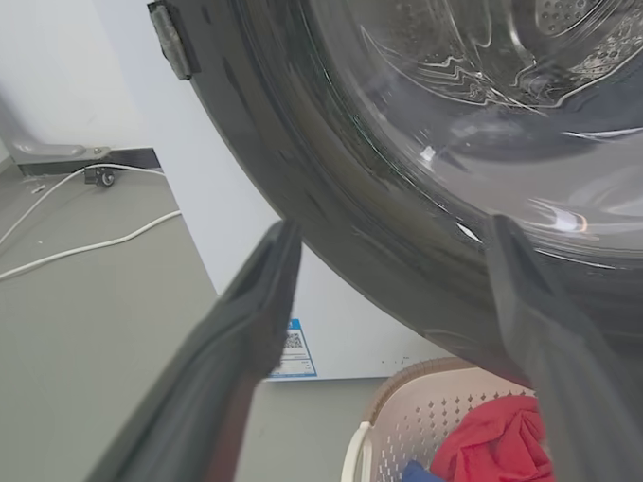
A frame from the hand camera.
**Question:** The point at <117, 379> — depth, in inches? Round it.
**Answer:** About 28 inches

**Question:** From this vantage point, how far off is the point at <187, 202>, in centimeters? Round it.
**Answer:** About 42 centimeters

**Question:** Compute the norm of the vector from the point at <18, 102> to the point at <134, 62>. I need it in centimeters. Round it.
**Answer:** About 92 centimeters

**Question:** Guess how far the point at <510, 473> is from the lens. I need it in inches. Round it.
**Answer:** About 15 inches

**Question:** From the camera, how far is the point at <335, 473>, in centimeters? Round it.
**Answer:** About 52 centimeters

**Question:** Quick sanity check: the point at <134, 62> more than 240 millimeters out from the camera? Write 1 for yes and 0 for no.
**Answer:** 1

